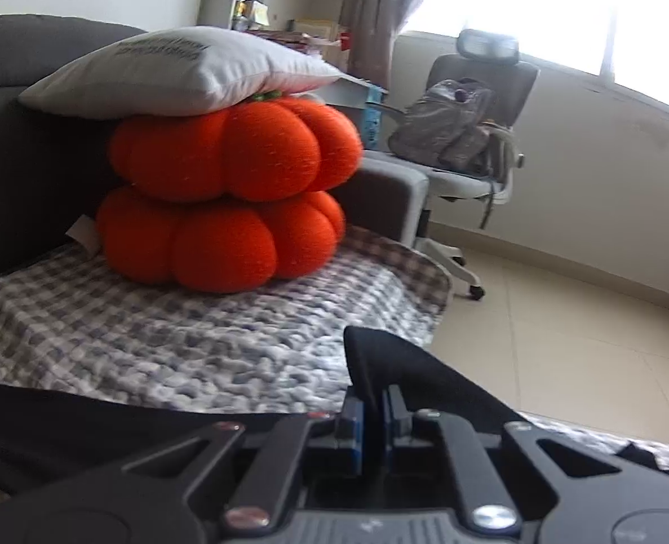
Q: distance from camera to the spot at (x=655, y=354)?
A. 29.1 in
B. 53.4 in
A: B. 53.4 in
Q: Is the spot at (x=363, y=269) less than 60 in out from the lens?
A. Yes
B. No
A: A. Yes
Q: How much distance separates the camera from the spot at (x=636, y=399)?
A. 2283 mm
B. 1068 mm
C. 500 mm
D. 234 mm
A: B. 1068 mm
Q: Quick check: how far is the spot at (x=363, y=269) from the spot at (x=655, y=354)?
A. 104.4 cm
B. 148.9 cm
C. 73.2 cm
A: B. 148.9 cm
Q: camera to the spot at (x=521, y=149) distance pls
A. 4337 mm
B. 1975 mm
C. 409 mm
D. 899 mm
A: B. 1975 mm
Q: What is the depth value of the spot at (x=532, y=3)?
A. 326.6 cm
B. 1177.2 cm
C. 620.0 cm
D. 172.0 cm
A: D. 172.0 cm
